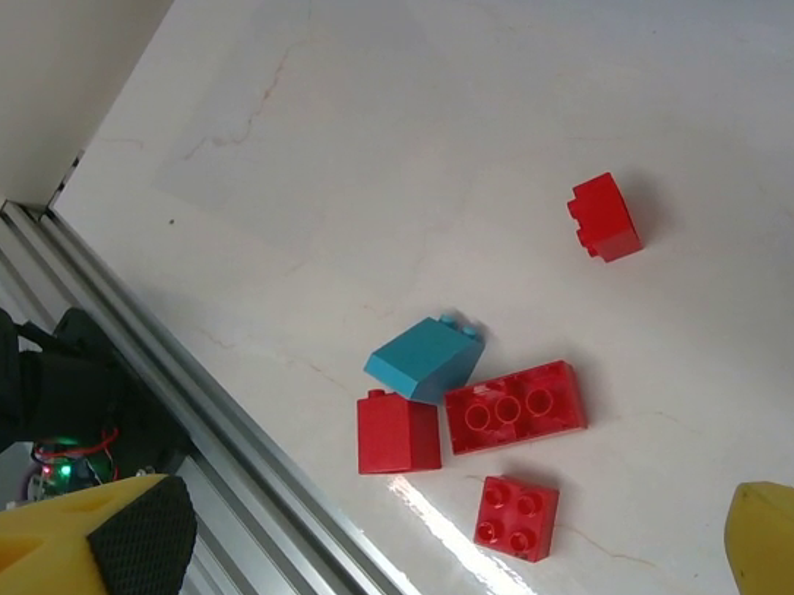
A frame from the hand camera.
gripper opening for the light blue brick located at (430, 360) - 4 cm
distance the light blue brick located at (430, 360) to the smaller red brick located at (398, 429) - 4 cm
